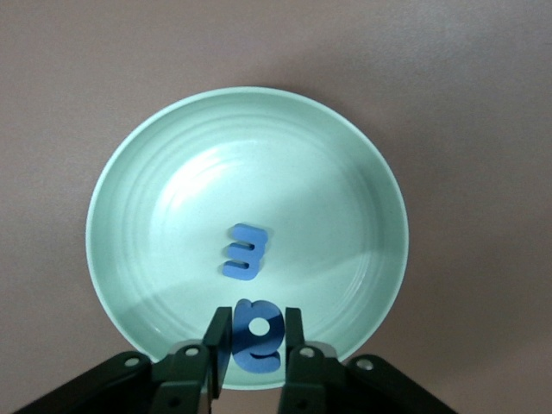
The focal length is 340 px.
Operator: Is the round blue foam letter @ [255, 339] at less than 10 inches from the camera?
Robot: Yep.
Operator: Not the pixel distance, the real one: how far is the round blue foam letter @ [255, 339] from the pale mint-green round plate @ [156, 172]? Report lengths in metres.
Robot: Around 0.123 metres.
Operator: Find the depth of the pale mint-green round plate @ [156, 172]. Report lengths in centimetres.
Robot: Around 20.9 centimetres.
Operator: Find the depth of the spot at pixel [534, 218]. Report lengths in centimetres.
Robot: Around 23.9 centimetres.
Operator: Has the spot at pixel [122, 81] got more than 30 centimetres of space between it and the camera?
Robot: Nope.
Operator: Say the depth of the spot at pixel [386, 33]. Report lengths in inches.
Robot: Around 8.1 inches.
